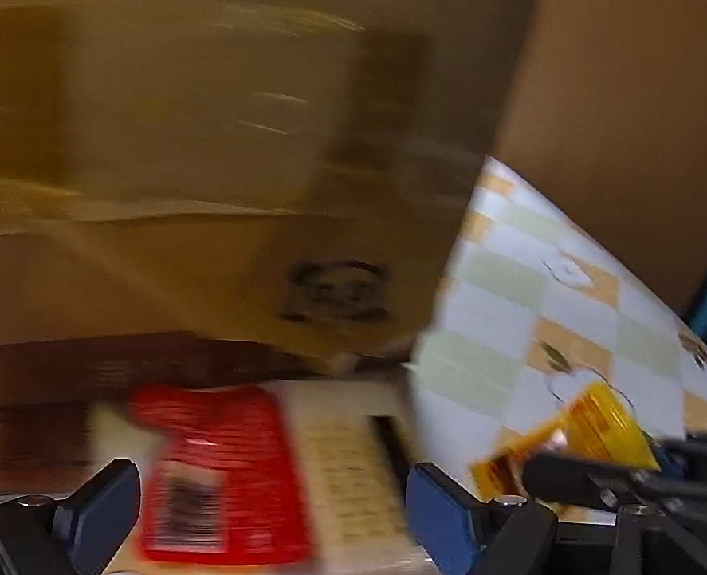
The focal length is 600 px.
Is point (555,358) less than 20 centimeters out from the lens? no
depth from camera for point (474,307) It's roughly 35.7 centimeters from the lens.
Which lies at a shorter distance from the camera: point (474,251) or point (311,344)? Pretty sure it's point (311,344).
